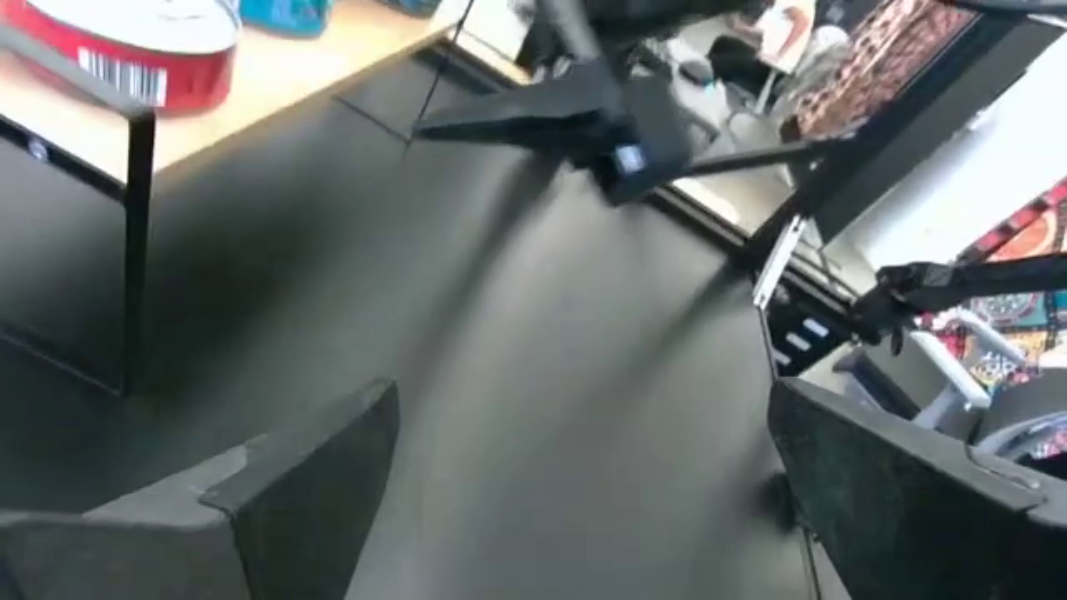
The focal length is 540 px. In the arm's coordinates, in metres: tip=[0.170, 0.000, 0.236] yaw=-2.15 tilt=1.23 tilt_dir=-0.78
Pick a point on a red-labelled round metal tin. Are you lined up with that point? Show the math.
Red-labelled round metal tin: at (154, 47)
Spot straight below the gripper: below the picture
Offset right in the picture ≈ -0.154 m
Offset up in the picture ≈ 0.163 m
Picture right, in the arm's axes = (cos(yaw), sin(yaw)) = (cos(-2.15), sin(-2.15)) = (-0.547, -0.837)
Picture up, in the arm's axes = (-sin(yaw), cos(yaw)) = (0.837, -0.547)
Move = offset right × picture right + offset up × picture up = -0.154 × (-0.547, -0.837) + 0.163 × (0.837, -0.547) = (0.221, 0.040) m
Goal = tip + move = (0.170, 0.000) + (0.221, 0.040) = (0.391, 0.040) m
Distance to move = √(0.221² + 0.040²) = 0.225 m
Lined up (within 0.02 m)? 0.225 ≥ 0.02, so no
